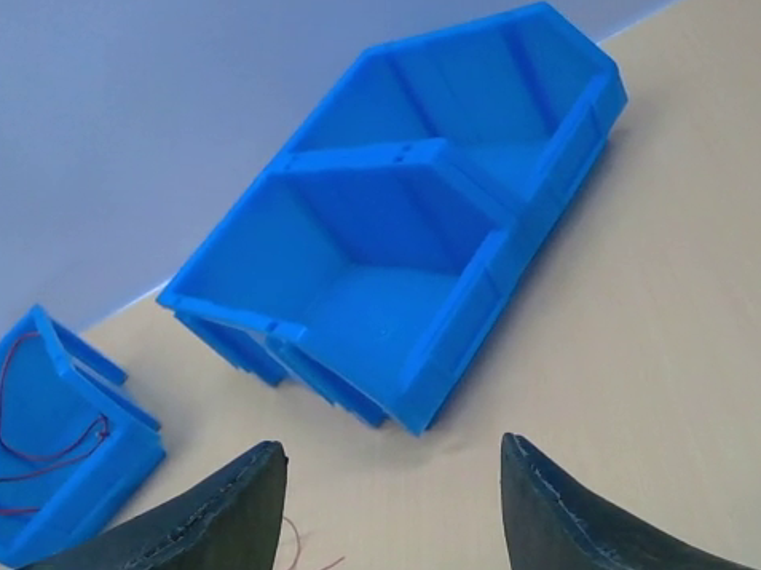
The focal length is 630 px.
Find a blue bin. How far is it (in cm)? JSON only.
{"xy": [362, 269], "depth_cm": 56.6}
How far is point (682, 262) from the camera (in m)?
0.39
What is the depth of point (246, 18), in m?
0.57
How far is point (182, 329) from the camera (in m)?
0.69
